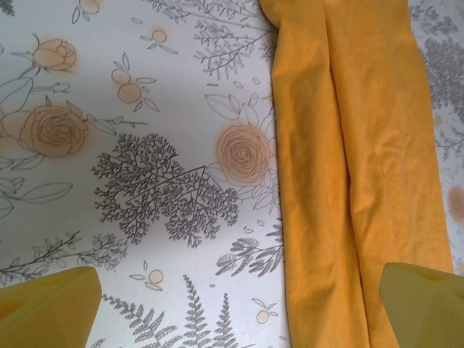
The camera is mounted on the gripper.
Which way, and how far, should the hand shift sideways to be centered on the orange cloth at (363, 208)?
(A) left: 0.093 m
(B) right: 0.093 m
=> B
